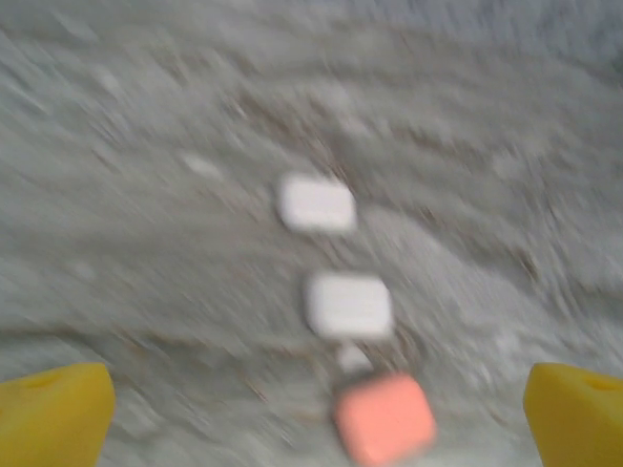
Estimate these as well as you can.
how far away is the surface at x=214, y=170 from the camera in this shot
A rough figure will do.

Around 317 mm.

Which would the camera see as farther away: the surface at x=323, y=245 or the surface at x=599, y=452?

The surface at x=323, y=245.

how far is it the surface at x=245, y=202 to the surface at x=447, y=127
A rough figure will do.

Around 252 mm.

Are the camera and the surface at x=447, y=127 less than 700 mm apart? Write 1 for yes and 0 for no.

1

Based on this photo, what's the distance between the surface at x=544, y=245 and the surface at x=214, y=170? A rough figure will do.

Around 313 mm.

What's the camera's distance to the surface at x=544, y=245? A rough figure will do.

Around 395 mm.

